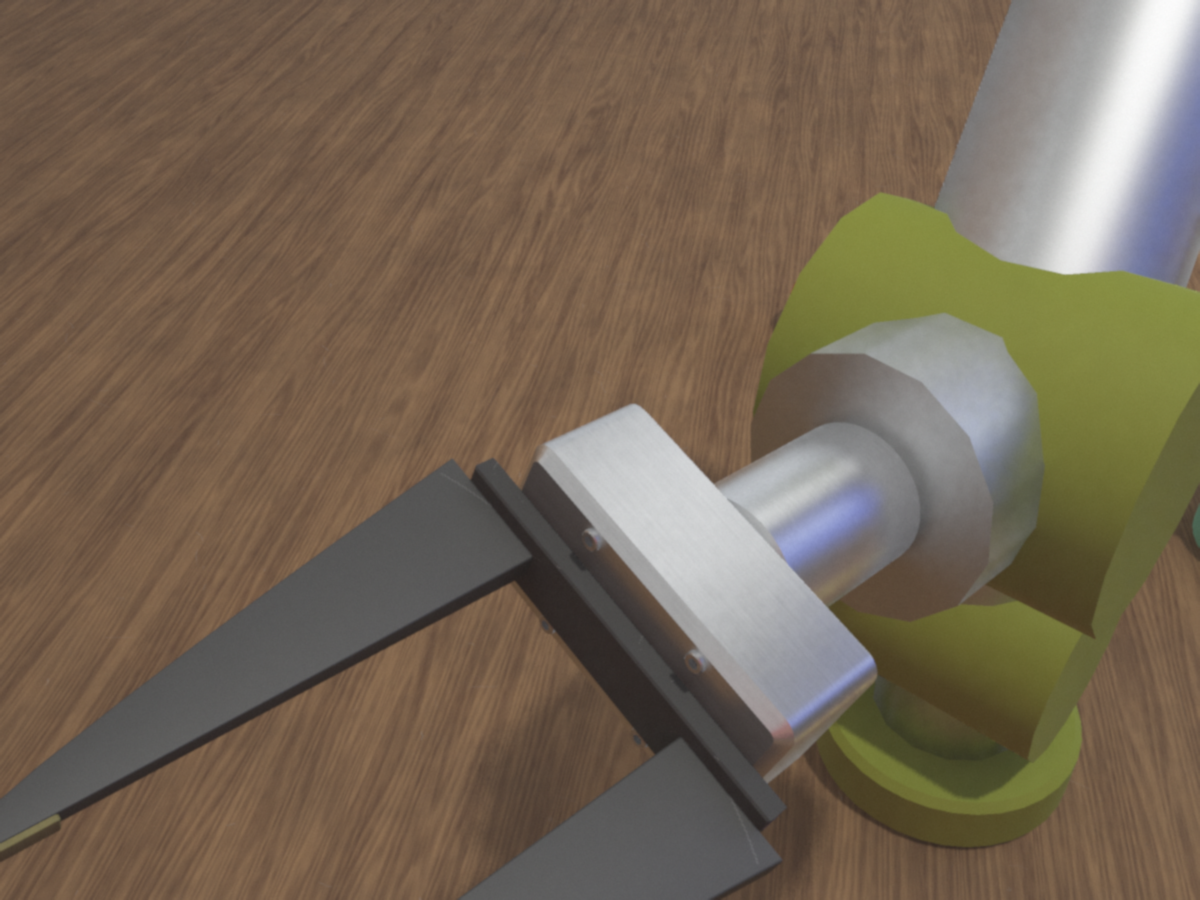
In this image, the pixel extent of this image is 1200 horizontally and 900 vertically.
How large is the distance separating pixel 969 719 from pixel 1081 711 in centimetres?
14.5

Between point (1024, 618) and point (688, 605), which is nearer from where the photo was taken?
point (688, 605)

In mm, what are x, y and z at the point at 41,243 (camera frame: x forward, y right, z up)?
(1073, -520, 192)

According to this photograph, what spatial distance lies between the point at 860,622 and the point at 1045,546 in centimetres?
24.5

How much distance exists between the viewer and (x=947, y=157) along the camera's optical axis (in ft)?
3.869

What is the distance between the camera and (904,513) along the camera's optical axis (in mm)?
286

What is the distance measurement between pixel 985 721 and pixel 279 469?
1.653 feet

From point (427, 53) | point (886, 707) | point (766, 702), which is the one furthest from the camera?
point (427, 53)

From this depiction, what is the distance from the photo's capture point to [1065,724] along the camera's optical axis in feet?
1.905

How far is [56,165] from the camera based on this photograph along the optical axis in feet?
3.959

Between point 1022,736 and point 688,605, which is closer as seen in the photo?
point 688,605

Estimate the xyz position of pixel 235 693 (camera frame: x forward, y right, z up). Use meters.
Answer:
(0.216, -0.068, -0.046)

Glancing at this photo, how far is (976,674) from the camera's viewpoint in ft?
1.657

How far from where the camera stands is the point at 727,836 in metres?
0.226

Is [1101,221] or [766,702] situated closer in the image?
[766,702]

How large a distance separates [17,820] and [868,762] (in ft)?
1.470

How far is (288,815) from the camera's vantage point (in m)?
0.589

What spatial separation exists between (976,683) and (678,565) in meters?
0.314

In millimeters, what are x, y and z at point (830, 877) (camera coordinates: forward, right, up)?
(556, 111, -206)

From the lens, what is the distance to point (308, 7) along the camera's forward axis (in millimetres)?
1594

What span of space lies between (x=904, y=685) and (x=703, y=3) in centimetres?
125.8

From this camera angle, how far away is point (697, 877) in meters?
0.219

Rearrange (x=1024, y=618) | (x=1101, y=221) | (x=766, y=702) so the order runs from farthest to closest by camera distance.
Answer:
(x=1024, y=618)
(x=1101, y=221)
(x=766, y=702)
